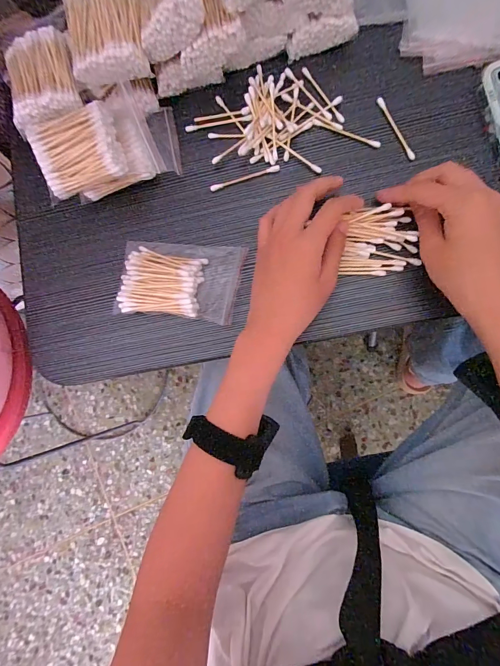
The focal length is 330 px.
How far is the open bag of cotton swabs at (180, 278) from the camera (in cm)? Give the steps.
Opposite edges: (121, 274), (237, 287)
Actual size ≈ 11.2 cm
Size in pixels = √((237 − 121)² + (287 − 274)²) = 117 px
Depth = focal length × actual size / size in pixels = 330 × 11.2 / 117 = 31.6 cm
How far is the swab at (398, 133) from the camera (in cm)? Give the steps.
Opposite edges: (377, 97), (413, 160)
Actual size ≈ 6.9 cm
Size in pixels = √((413 − 377)² + (160 − 97)²) = 73 px
Depth = focal length × actual size / size in pixels = 330 × 6.9 / 73 = 31.2 cm
